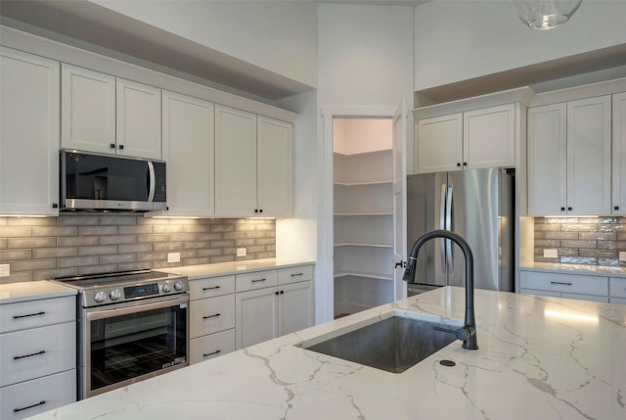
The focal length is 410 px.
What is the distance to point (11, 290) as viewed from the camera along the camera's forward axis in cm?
227

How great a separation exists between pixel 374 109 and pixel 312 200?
3.52 ft

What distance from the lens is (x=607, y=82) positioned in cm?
325

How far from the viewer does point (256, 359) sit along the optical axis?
1146mm

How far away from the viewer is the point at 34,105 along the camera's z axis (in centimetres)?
241

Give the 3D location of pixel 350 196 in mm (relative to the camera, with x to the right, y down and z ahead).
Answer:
(484, -176, 5262)

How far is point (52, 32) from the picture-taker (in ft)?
9.27

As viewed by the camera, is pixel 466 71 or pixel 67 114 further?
pixel 466 71

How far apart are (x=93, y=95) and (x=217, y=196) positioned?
1164 mm

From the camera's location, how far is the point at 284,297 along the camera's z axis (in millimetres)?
3600

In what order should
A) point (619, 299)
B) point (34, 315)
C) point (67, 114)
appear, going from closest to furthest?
point (34, 315) → point (67, 114) → point (619, 299)

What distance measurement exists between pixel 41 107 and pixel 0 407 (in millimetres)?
1641

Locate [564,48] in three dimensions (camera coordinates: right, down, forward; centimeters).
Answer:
(203, -130, 331)

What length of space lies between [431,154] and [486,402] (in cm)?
339

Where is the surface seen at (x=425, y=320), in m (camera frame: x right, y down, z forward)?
(0.45, 0.44, 1.63)

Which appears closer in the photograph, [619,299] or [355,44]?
[619,299]

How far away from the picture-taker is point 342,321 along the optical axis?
5.09 feet

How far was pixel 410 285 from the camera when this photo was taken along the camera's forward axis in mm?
3846

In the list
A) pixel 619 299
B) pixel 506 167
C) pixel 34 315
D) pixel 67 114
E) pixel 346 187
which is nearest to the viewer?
pixel 34 315

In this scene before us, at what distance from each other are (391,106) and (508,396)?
3.46m

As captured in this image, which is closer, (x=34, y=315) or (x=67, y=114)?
(x=34, y=315)

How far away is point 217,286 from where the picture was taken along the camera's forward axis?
3049mm

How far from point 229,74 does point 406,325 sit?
2834 millimetres
